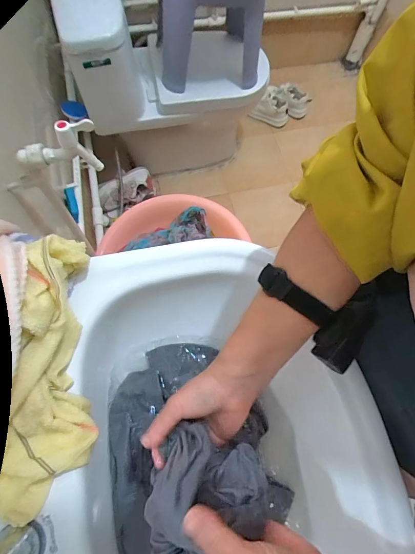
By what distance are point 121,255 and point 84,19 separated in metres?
0.880

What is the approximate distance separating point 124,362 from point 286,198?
1182 mm

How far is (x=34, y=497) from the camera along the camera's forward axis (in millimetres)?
308

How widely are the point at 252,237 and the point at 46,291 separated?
120.9 centimetres

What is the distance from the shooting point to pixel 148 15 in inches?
47.24

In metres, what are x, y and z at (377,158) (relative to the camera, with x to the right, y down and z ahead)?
(0.118, -0.082, 0.221)

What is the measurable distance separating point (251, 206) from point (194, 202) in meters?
0.659

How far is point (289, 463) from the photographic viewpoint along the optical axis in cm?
40.9

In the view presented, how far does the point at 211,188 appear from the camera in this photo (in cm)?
150.9

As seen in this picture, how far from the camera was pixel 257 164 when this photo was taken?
1495mm

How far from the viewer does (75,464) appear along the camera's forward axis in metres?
0.321

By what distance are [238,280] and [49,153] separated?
1.236ft

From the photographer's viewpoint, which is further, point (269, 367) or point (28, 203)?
point (28, 203)

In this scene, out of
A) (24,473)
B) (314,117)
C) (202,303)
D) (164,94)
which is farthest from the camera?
(314,117)

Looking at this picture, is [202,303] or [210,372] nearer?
[210,372]

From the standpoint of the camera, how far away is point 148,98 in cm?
105.2

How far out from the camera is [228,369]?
1.027ft

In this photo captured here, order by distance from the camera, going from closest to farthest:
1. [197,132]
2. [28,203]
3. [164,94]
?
1. [28,203]
2. [164,94]
3. [197,132]

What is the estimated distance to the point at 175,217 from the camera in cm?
87.7

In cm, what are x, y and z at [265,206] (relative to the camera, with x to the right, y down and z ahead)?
(26.2, -31.8, 142.7)

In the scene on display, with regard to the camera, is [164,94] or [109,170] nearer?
[164,94]

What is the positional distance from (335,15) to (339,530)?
6.396 feet

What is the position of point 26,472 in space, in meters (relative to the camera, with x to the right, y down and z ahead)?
(-0.175, 0.189, 0.305)
